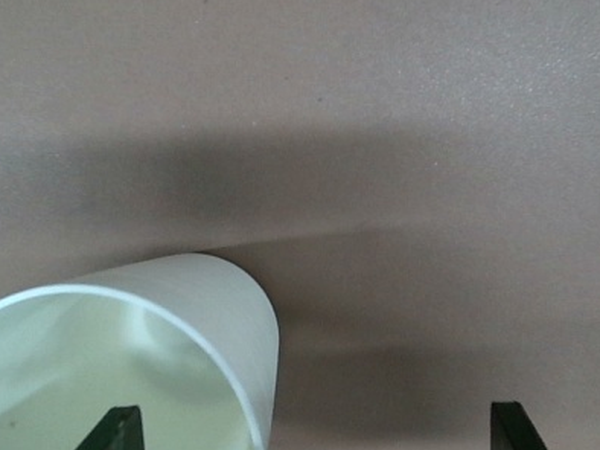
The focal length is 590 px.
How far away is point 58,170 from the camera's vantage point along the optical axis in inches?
8.33

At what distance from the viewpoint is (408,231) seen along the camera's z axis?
19.5 centimetres

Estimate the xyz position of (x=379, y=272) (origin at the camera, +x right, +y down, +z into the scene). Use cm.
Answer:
(2.7, 1.6, 19.9)

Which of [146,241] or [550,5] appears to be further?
[146,241]

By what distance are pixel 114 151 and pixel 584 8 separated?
0.530 feet

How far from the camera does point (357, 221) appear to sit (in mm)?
198

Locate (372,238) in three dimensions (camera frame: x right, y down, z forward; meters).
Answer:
(0.025, 0.005, 0.198)

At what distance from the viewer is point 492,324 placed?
0.643ft

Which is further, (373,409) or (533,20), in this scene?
(373,409)

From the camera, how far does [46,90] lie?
0.681 feet

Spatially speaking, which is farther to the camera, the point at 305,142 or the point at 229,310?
the point at 305,142

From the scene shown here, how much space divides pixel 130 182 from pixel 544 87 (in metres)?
0.142

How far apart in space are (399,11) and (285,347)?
0.119 meters

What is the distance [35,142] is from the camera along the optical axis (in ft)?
0.693

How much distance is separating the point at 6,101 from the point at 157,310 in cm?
11.9

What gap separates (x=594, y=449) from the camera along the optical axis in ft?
0.647

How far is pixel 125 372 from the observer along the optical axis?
21.1 centimetres
